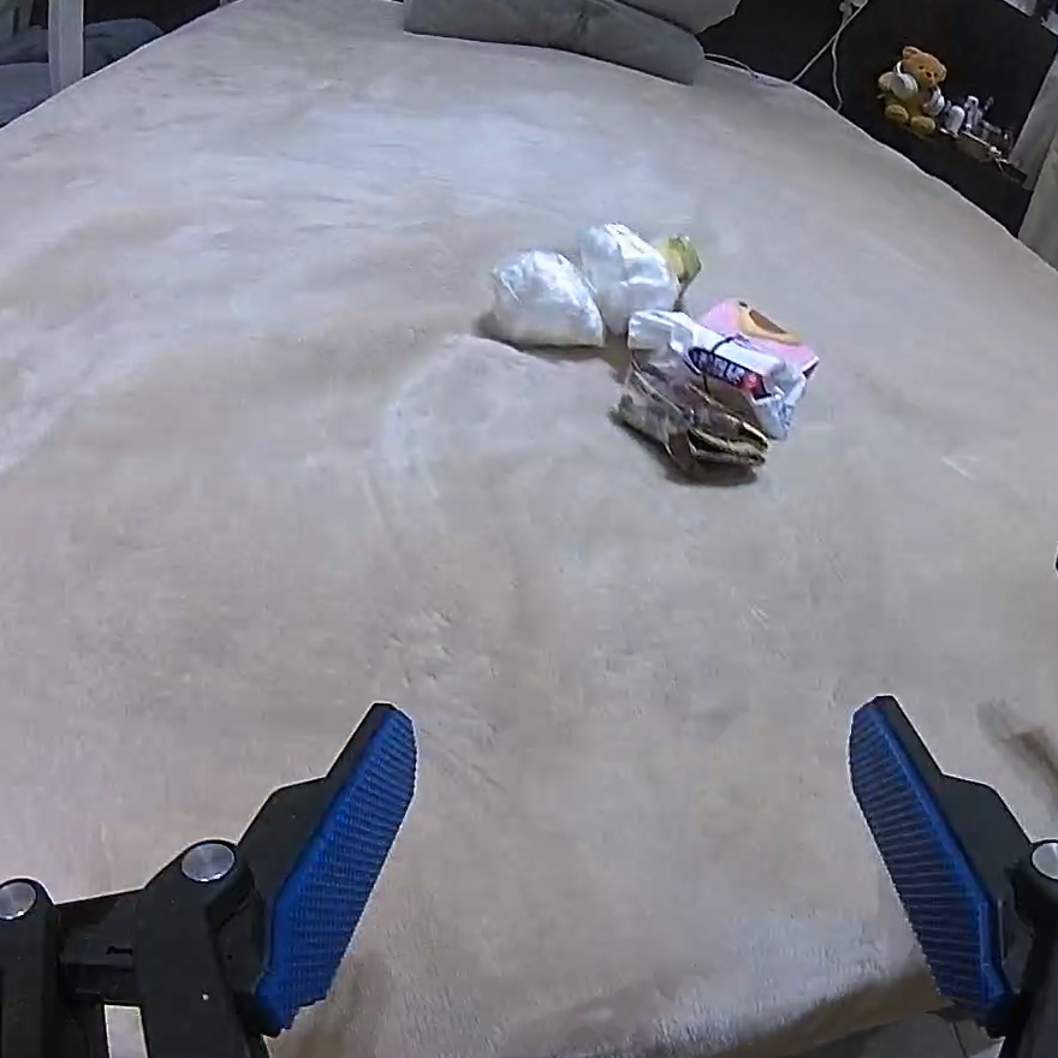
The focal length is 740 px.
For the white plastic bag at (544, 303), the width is 4.9cm.
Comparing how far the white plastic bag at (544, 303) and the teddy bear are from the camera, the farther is the teddy bear.
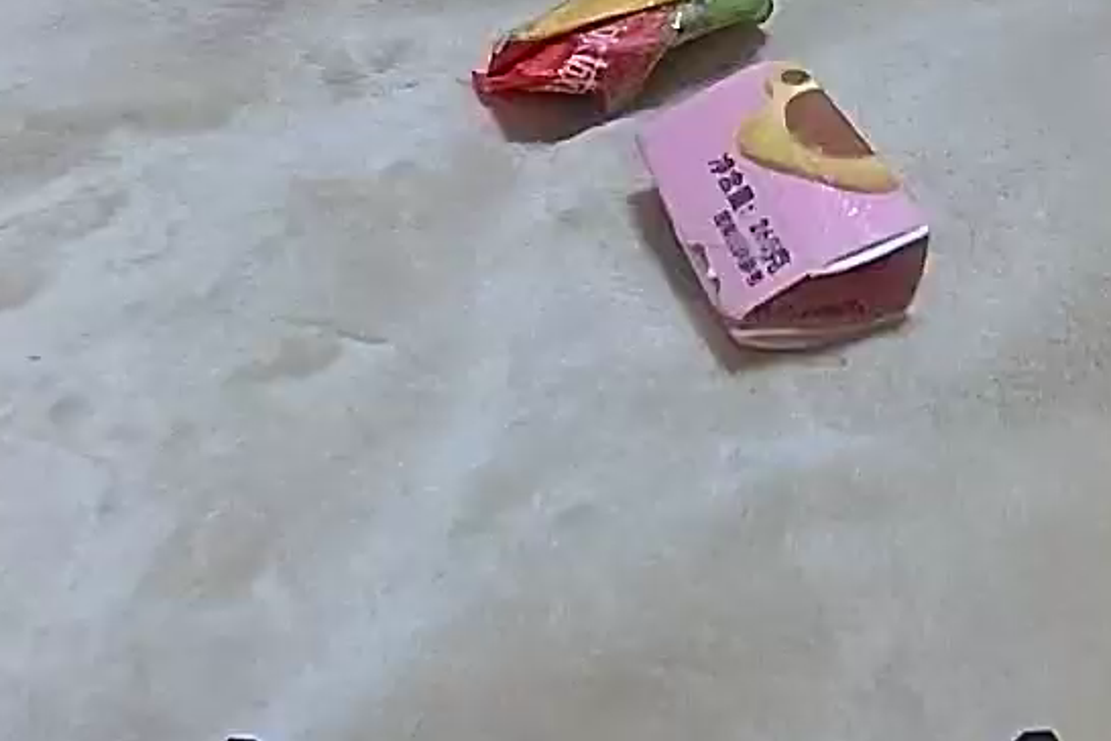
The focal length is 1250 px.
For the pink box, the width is 4.4cm.
